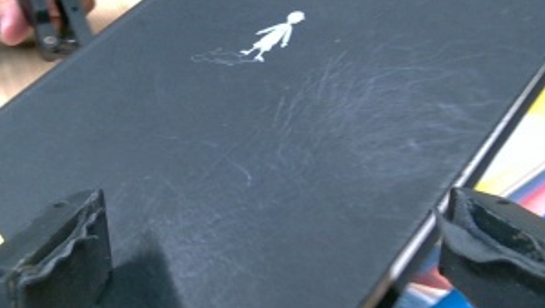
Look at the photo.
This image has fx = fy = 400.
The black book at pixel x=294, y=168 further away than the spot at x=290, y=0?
no
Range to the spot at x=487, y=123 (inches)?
4.0 in
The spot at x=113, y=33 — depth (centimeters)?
17.7 cm
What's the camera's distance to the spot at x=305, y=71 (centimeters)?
13.4 cm
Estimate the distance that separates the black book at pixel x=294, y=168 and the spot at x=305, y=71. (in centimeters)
4.4 cm
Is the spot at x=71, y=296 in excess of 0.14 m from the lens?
no
